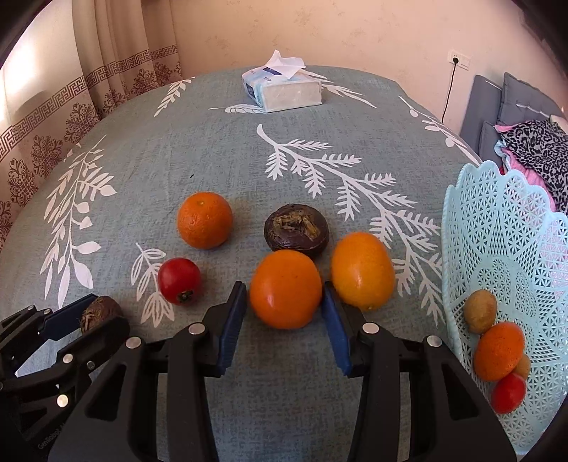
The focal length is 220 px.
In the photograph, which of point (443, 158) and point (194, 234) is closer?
point (194, 234)

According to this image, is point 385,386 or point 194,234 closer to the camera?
point 385,386

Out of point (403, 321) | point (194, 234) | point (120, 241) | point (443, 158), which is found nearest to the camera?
point (403, 321)

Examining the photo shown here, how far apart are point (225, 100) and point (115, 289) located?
0.342m

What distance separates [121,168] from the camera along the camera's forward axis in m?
0.226

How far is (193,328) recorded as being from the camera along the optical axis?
76mm

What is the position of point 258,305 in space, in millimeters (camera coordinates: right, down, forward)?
(-11, 35, 102)

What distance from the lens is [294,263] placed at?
0.350ft

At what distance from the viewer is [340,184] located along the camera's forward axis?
0.589ft

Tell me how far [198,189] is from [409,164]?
0.215m

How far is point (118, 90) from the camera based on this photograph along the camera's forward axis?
428 millimetres

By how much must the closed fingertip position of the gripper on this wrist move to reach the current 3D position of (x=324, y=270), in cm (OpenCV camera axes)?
(2.6, -1.4, 0.4)

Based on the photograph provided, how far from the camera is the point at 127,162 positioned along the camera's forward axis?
0.232m

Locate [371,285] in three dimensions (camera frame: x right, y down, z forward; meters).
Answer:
(0.044, 0.025, 0.099)

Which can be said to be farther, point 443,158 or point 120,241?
point 443,158

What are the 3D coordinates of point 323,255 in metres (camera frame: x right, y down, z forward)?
(0.027, 0.014, 0.139)

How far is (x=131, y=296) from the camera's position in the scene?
125 mm

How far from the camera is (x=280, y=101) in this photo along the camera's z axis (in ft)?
0.869

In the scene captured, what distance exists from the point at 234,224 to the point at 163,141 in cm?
19.8

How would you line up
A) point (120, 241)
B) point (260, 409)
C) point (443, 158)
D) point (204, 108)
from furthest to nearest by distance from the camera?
point (204, 108) → point (443, 158) → point (120, 241) → point (260, 409)

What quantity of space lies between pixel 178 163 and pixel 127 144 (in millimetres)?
156

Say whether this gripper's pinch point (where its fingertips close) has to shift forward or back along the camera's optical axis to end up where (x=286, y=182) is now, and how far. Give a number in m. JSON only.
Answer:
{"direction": "forward", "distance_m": 0.054}

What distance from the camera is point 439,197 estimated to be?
0.167 metres

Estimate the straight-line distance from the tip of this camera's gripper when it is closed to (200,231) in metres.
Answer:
0.064

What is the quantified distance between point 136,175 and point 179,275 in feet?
0.589

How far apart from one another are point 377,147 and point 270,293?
0.667ft

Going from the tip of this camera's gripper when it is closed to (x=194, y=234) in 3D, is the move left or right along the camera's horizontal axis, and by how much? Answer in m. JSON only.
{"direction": "left", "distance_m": 0.056}
